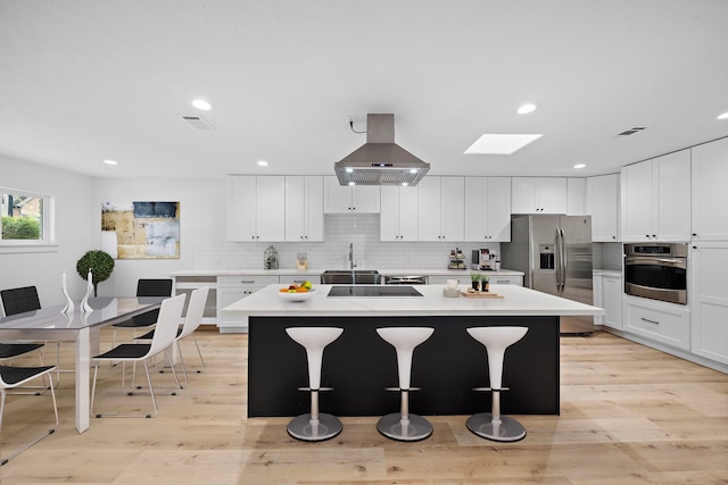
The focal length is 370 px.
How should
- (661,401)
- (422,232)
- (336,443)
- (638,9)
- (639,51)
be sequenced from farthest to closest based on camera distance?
(422,232) > (661,401) > (336,443) > (639,51) > (638,9)

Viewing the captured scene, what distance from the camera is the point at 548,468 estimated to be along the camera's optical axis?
7.08ft

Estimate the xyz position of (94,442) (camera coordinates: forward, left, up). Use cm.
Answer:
(244, 178, -132)

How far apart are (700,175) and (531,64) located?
10.2 feet

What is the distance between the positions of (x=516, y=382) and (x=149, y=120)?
145 inches

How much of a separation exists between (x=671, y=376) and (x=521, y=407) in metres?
2.03

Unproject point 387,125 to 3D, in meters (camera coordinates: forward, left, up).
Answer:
(2.96, -0.19, 0.94)

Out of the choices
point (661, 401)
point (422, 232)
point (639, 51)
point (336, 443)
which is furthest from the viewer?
point (422, 232)

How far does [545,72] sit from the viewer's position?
2.28 metres

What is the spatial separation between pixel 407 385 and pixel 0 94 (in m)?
3.50

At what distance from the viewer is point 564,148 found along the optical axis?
4.05 m

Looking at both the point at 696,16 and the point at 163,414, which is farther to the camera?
the point at 163,414

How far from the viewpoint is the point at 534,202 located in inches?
224

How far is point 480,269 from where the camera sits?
18.6 ft

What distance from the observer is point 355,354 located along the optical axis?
278cm

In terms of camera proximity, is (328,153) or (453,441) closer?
(453,441)

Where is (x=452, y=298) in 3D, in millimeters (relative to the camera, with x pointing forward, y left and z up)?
(2951, -704, -445)

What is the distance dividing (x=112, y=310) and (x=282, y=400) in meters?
1.69

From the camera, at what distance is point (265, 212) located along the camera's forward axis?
5.57 m

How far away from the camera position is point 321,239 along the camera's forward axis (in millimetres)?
5598

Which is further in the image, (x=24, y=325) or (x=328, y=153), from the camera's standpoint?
(x=328, y=153)

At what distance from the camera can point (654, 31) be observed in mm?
1846

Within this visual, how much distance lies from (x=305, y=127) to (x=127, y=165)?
302 cm
